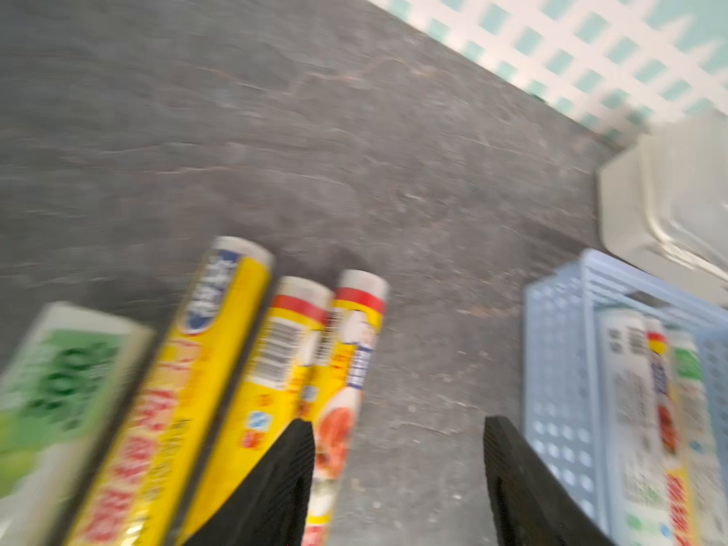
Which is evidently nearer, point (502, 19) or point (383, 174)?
point (383, 174)

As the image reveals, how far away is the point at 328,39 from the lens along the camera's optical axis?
342mm

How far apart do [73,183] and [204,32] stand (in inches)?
6.84

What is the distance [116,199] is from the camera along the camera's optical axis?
0.783 ft

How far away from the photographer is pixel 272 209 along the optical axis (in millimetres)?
270

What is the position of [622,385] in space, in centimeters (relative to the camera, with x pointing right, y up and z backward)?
(26.5, -10.8, -28.9)

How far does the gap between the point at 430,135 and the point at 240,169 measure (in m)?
0.210

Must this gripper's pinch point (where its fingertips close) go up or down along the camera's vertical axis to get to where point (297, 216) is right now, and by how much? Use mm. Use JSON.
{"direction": "up", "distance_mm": 95}

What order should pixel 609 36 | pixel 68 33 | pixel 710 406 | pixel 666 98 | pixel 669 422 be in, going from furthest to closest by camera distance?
pixel 666 98 > pixel 609 36 > pixel 710 406 > pixel 669 422 > pixel 68 33

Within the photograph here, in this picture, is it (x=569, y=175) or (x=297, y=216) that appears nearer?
(x=297, y=216)

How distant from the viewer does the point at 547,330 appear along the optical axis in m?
0.276

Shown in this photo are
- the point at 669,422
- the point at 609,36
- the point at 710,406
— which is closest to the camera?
the point at 669,422

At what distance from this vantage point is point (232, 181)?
0.875 ft

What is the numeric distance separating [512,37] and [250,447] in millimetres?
539

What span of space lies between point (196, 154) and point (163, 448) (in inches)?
7.95

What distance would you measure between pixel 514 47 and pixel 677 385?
0.460 meters

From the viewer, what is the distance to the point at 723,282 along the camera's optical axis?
0.368 m

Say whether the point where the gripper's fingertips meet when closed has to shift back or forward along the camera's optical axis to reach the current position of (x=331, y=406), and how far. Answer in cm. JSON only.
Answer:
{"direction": "forward", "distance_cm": 10.9}

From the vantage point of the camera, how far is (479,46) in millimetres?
425

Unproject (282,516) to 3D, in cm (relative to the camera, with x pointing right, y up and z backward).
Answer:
(-1.6, -4.6, -6.5)

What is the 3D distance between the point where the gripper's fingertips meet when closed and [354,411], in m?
0.124

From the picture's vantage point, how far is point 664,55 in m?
0.385

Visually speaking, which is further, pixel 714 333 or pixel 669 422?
pixel 714 333

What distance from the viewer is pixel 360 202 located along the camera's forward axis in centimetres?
29.8

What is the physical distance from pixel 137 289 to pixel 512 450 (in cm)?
24.8

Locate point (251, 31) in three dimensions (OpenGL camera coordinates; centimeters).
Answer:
(-11.1, 22.7, -31.4)

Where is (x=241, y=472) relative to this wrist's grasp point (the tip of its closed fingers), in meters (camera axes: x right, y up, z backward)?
(-0.078, -0.058, -0.088)
